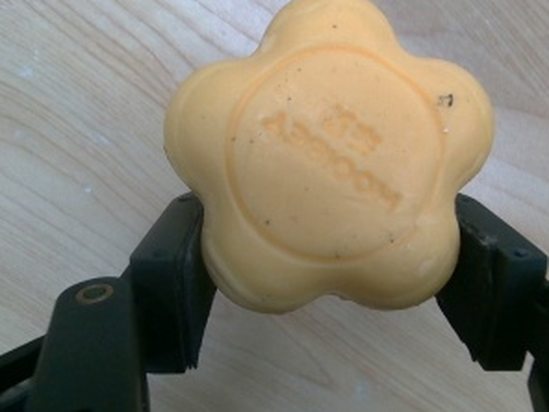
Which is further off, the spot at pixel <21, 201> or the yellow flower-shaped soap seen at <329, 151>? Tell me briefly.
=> the spot at pixel <21, 201>
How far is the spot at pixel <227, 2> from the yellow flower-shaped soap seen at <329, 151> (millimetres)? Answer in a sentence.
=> It's about 96 mm.
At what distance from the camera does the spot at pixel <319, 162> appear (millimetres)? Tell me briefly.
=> Approximately 66 mm.
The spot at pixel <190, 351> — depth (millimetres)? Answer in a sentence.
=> It's about 73 mm away.
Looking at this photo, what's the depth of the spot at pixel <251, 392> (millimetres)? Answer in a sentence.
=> It's 155 mm away.
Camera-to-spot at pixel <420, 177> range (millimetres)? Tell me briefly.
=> Maybe 67 mm.
